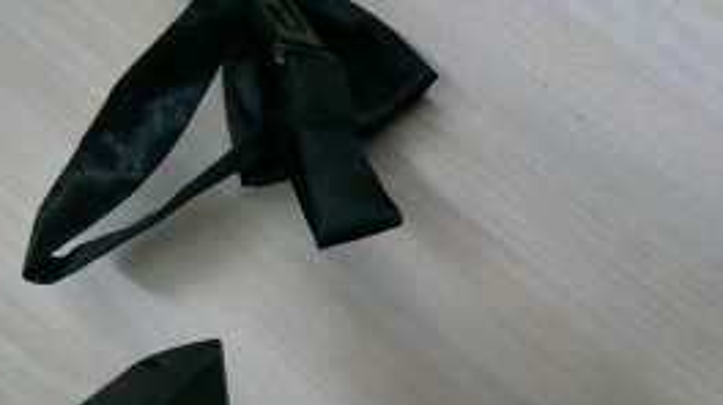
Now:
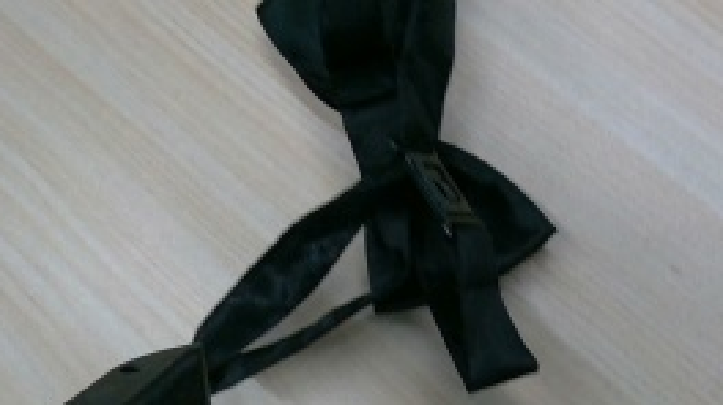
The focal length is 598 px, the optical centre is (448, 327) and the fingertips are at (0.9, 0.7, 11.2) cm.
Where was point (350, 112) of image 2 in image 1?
out of view
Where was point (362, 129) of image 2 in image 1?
out of view
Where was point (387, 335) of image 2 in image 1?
[262, 213]
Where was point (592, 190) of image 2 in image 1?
[481, 32]
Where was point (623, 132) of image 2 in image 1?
out of view
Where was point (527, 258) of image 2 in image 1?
[407, 112]
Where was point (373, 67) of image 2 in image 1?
out of view
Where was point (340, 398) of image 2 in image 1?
[216, 287]
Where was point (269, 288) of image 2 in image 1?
[113, 160]
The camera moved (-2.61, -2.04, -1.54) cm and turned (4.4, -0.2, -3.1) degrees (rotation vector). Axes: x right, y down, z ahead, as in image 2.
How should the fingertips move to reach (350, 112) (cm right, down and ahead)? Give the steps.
In image 1: out of view, so can't triangulate
Depth by eye ≈ 15.1 cm
Right of the camera = (x − centre x) × depth / focal length = (350 − 448) × 15.1 / 598 = -2.5 cm
Down from the camera = (y − centre y) × depth / focal length = (112 − 327) × 15.1 / 598 = -5.4 cm
From the fingertips = (right, down, depth) − fingertips = (-2.5, -5.4, 15.1) − (0.9, 0.7, 11.2) = (-3.4, -6.1, 3.9) cm
Between the fingers? no
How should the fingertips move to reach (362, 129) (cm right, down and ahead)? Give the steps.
In image 1: out of view, so can't triangulate
Depth by eye ≈ 15.1 cm
Right of the camera = (x − centre x) × depth / focal length = (362 − 448) × 15.1 / 598 = -2.2 cm
Down from the camera = (y − centre y) × depth / focal length = (129 − 327) × 15.1 / 598 = -5.0 cm
From the fingertips = (right, down, depth) − fingertips = (-2.2, -5.0, 15.1) − (0.9, 0.7, 11.2) = (-3.1, -5.7, 3.9) cm
Between the fingers? no
